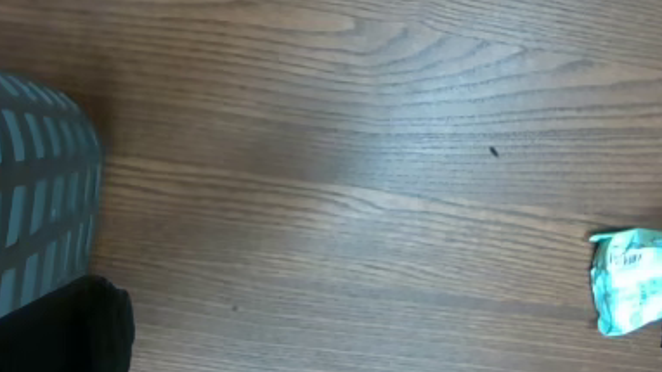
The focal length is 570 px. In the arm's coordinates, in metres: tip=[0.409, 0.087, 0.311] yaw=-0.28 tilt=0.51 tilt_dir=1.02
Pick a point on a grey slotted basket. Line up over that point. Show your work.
Grey slotted basket: pixel (6, 146)
Spot straight below the gripper: (326, 171)
Offset right in the picture ≈ -0.132 m
Offset up in the picture ≈ 0.022 m
Picture right, in the arm's axes = (cos(yaw), sin(yaw)) = (cos(-0.28), sin(-0.28)) = (0.961, -0.276)
Picture up, in the arm's axes = (-sin(yaw), cos(yaw)) = (0.276, 0.961)
Move = offset right × picture right + offset up × picture up = -0.132 × (0.961, -0.276) + 0.022 × (0.276, 0.961) = (-0.121, 0.058) m
Target = tip + move = (0.409, 0.087) + (-0.121, 0.058) = (0.288, 0.145) m
Distance to move = √((-0.121)² + 0.058²) = 0.134 m
Lined up before the move (within 0.02 m)? 0.134 ≥ 0.02, so no
